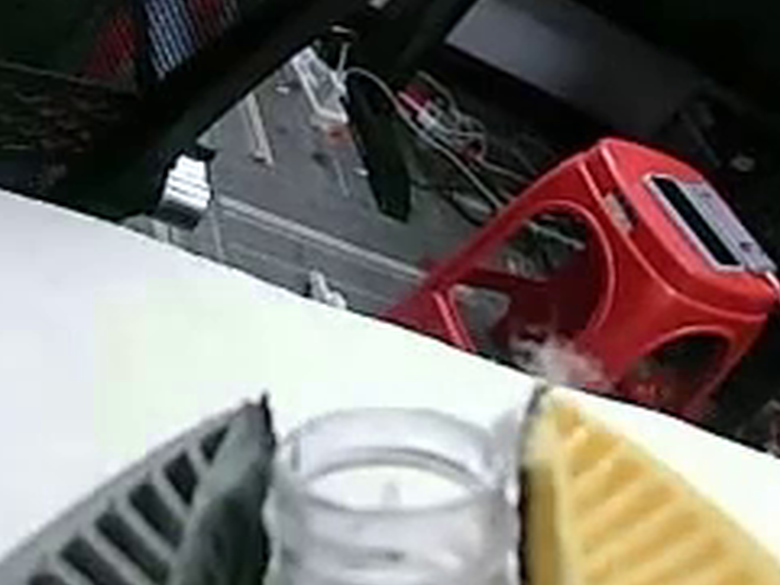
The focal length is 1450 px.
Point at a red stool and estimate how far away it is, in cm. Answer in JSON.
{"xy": [668, 269], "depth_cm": 174.1}
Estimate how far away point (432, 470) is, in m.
0.122
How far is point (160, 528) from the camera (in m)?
0.108
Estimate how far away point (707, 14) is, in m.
2.620
